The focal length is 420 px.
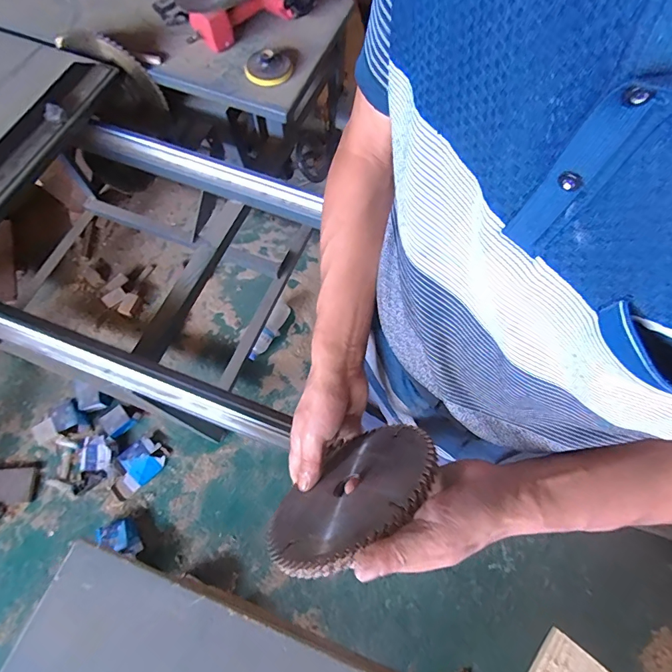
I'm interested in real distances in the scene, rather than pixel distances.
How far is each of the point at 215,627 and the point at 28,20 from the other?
48.67 inches

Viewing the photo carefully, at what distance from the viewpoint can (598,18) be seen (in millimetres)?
163

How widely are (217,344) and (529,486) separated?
125.7 centimetres

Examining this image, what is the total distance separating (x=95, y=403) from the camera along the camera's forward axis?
1.321 meters

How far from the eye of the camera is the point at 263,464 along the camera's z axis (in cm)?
127.8

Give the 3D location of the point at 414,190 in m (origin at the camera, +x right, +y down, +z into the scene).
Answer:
(0.054, -0.100, 0.287)

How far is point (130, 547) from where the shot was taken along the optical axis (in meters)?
1.171

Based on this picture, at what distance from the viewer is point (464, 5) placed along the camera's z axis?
21.8 cm

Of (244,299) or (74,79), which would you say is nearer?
(74,79)

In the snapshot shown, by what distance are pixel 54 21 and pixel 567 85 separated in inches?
46.40

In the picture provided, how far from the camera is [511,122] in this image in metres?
0.213

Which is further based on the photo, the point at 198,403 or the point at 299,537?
the point at 198,403

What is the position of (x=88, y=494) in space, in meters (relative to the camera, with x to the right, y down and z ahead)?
(-0.735, 0.472, 1.236)

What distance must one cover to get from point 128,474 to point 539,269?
1.338 meters

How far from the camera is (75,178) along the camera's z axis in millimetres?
1457

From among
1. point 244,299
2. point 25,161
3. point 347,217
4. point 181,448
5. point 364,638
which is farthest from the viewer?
point 244,299

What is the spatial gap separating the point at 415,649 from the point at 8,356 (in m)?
1.515

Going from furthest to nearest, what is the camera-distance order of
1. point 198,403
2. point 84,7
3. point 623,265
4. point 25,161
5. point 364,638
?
point 364,638
point 84,7
point 25,161
point 198,403
point 623,265

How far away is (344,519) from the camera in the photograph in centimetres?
34.9

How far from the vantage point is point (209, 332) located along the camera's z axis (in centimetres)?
145.8

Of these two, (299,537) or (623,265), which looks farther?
(299,537)

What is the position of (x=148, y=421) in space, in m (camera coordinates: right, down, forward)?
(-0.595, 0.271, 1.320)

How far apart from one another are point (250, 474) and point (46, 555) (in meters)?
0.610
